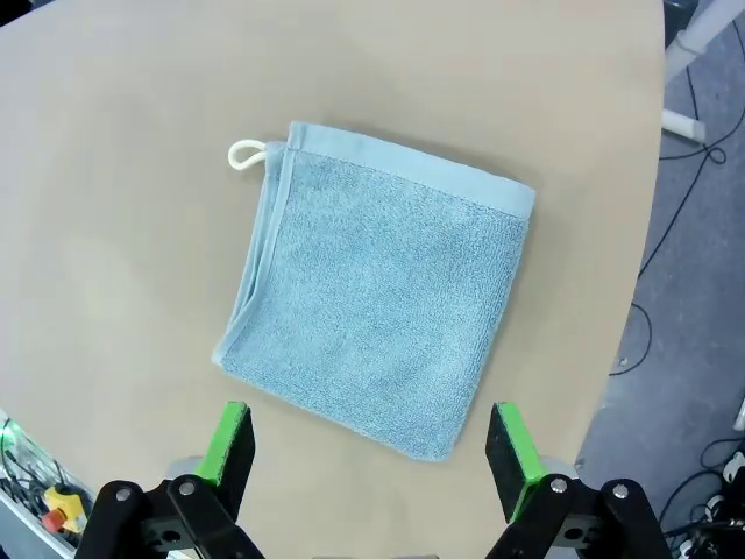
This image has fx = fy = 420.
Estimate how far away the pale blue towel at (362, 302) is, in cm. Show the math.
Actual size ≈ 17.2 cm
Endpoints: (327, 417), (410, 149)
Apparent size = √((410 - 327)² + (417 - 149)²) = 281 px
Depth = focal length · actual size / apparent size = 420 · 17.2 / 281 = 25.7 cm
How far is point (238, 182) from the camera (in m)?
0.292
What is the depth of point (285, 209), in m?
0.264
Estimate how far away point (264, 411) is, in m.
0.305
